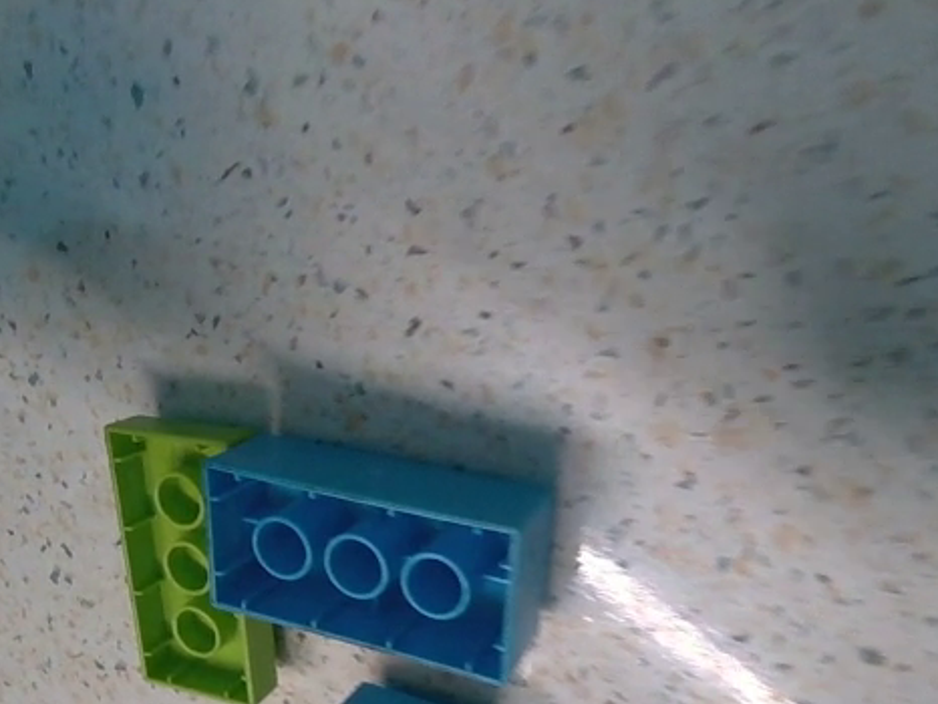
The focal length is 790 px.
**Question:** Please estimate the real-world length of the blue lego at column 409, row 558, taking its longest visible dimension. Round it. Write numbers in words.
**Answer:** Seven centimetres.

